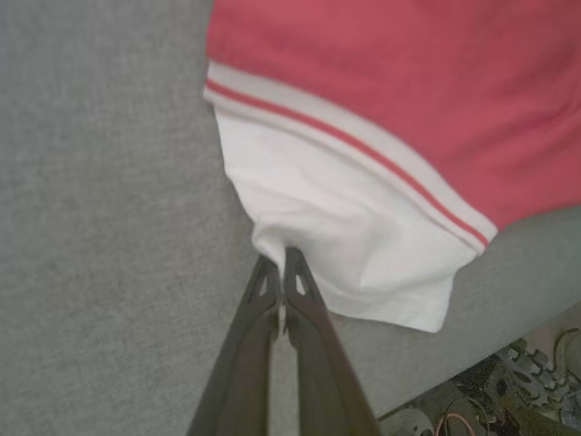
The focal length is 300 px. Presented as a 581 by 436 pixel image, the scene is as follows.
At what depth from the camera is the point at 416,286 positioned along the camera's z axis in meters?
0.147

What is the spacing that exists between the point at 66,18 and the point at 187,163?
68 mm

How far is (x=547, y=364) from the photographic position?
431 mm

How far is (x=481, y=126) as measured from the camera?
154mm

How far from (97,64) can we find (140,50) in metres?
0.016

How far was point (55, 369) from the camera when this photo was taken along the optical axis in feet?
0.320

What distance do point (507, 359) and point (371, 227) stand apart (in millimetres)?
484

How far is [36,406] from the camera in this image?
0.095 m

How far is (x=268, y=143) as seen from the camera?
0.125 metres

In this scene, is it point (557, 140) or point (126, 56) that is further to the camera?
point (557, 140)

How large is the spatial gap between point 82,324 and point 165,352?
3.2 centimetres

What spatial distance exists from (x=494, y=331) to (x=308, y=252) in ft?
0.500

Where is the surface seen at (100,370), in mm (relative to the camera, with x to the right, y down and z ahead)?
(-71, 57, 103)

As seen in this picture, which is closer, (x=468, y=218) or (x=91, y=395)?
(x=91, y=395)

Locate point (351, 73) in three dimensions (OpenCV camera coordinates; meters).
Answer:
(0.026, -0.062, 0.129)

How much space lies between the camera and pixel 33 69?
0.100 m

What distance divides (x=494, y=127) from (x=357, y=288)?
0.369 feet

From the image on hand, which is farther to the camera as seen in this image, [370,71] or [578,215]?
[578,215]

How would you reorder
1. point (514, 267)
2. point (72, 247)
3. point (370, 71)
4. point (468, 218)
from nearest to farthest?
point (72, 247) → point (370, 71) → point (468, 218) → point (514, 267)

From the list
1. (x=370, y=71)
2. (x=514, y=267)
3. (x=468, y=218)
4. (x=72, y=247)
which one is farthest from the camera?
(x=514, y=267)

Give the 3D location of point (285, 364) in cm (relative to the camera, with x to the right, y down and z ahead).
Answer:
(-0.2, 6.5, 12.7)

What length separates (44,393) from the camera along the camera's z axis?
96 mm

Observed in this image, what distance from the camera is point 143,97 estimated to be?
11.1 cm
